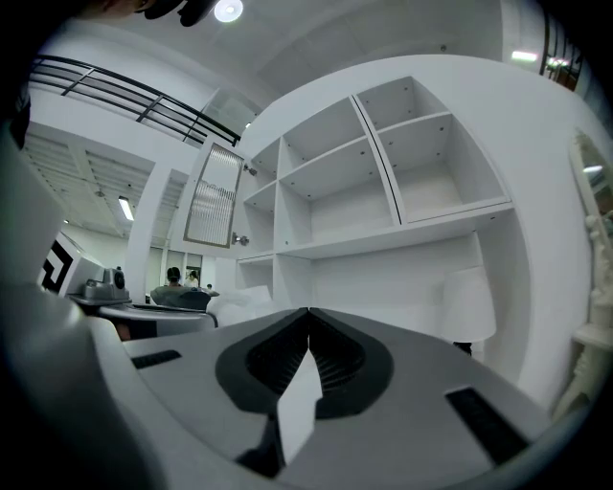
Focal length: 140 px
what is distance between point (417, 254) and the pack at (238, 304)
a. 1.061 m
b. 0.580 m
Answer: b.
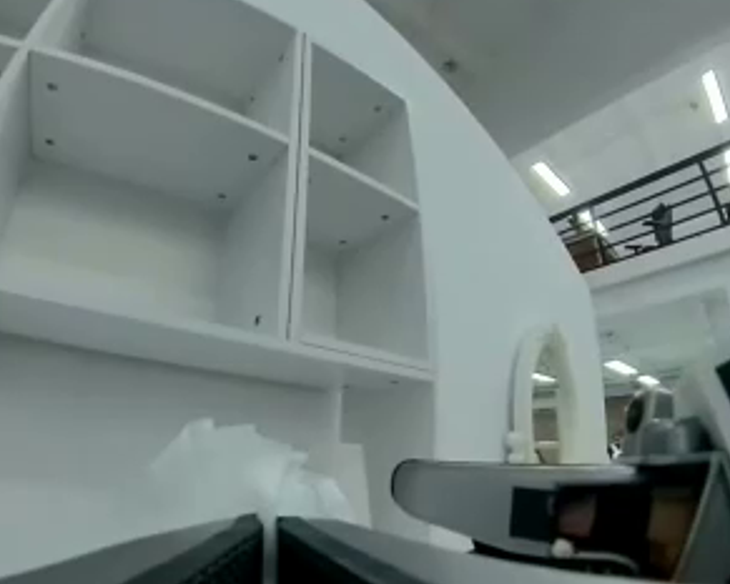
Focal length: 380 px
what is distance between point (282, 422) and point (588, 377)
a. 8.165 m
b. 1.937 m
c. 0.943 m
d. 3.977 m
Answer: b.
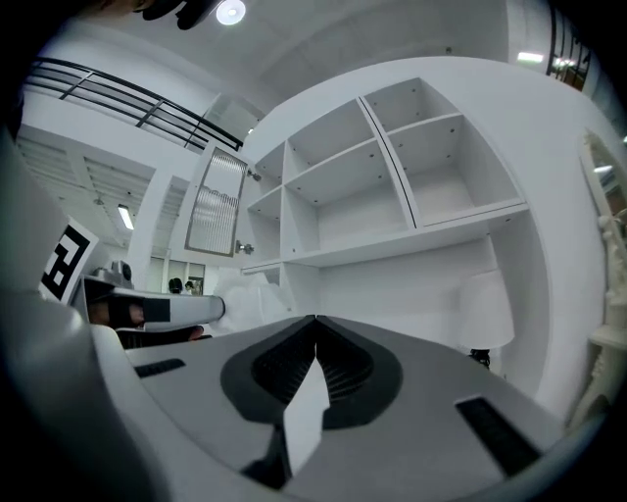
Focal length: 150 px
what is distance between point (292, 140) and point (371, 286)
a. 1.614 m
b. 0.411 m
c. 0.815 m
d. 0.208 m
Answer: c.
